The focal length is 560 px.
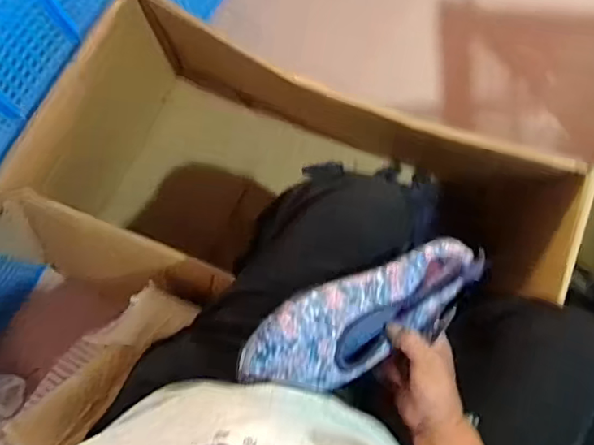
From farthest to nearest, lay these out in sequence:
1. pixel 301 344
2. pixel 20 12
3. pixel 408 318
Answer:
1. pixel 20 12
2. pixel 408 318
3. pixel 301 344

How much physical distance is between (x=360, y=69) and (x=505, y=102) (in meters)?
0.301

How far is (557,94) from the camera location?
3.852 feet

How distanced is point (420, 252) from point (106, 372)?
1.354ft

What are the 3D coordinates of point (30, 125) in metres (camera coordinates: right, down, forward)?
(-0.365, -0.133, 0.771)

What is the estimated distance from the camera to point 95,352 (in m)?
0.716

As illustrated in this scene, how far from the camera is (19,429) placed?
649 millimetres

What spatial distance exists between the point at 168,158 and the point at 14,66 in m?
0.424

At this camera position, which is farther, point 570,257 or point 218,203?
point 218,203

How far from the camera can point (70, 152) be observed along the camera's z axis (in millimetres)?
917

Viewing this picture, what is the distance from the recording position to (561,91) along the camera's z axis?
116.9cm

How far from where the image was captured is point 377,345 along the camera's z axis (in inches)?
23.08

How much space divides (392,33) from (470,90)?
7.89 inches

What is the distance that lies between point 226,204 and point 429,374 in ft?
1.915

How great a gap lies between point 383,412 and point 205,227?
0.527 meters

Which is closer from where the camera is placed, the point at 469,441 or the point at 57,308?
the point at 469,441

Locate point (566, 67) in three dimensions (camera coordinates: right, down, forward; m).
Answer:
(0.552, -0.317, 1.151)

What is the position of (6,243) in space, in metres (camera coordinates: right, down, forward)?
(-0.447, 0.032, 0.866)

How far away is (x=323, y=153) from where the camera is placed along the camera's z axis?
106.6cm

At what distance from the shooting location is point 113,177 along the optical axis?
1017 mm

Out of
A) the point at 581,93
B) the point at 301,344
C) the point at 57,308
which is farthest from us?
the point at 581,93

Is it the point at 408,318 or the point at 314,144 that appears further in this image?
the point at 314,144

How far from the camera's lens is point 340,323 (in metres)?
0.540
